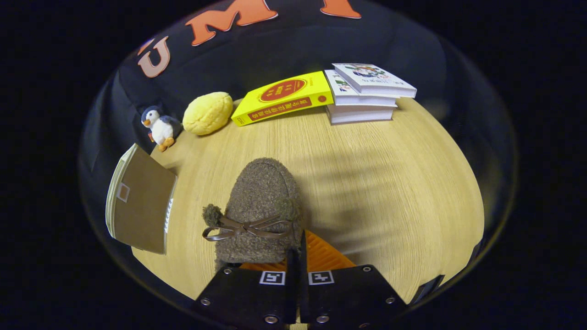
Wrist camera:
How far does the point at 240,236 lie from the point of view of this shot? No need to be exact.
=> Approx. 11 cm
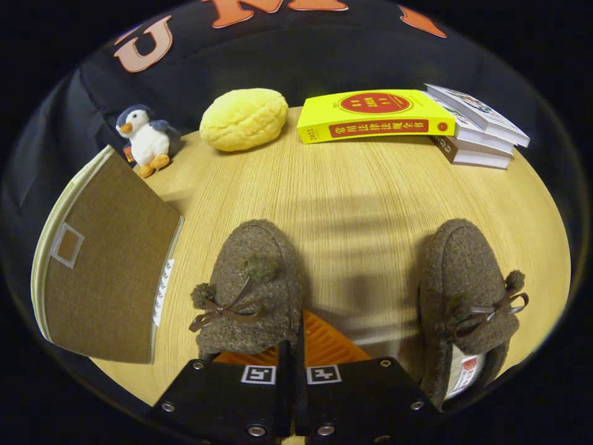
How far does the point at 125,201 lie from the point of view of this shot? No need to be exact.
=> Approx. 18 cm
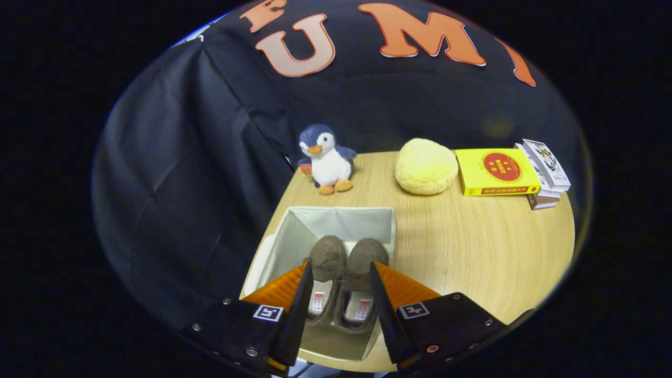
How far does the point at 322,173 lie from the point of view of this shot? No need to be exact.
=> Approx. 51 cm
